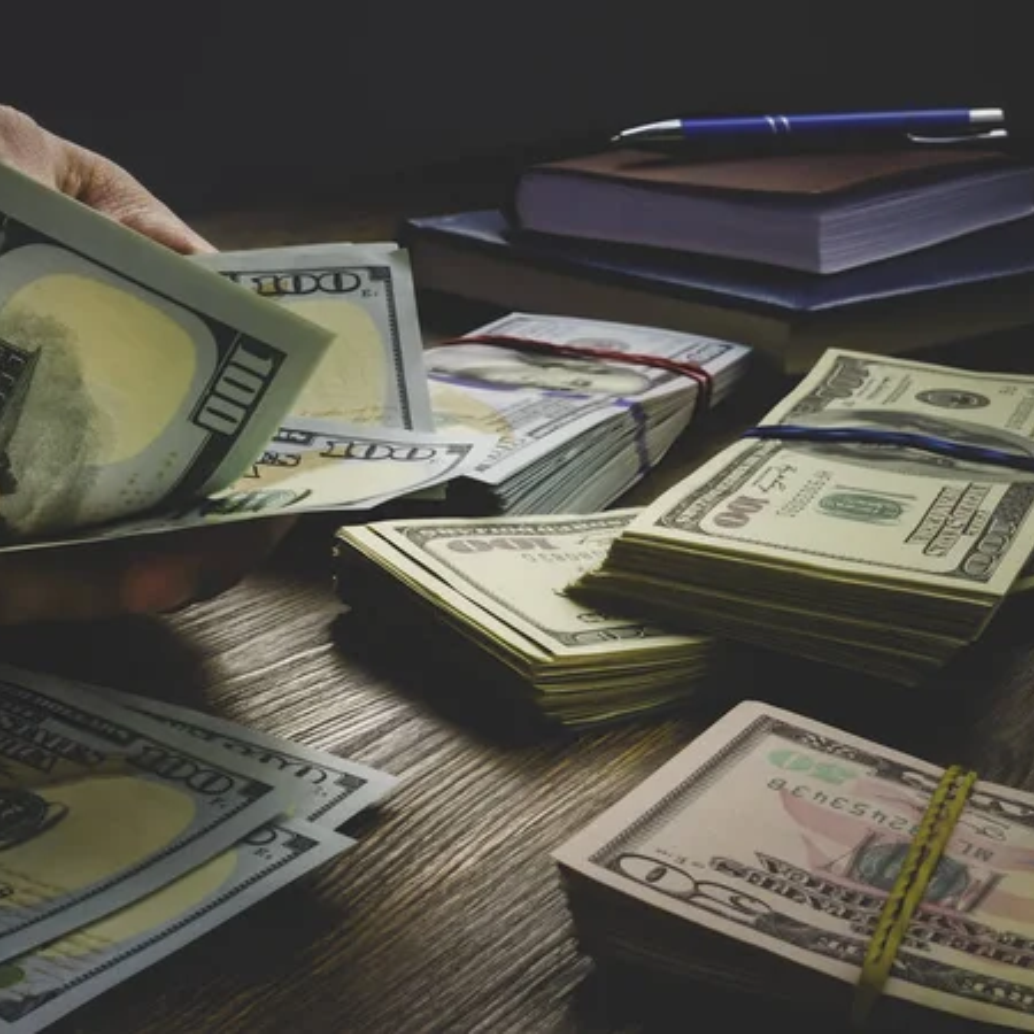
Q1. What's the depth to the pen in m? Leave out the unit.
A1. 0.845

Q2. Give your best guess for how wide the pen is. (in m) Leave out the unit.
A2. 0.008

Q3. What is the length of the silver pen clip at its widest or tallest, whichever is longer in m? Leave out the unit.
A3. 0.034

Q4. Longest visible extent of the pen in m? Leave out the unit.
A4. 0.135

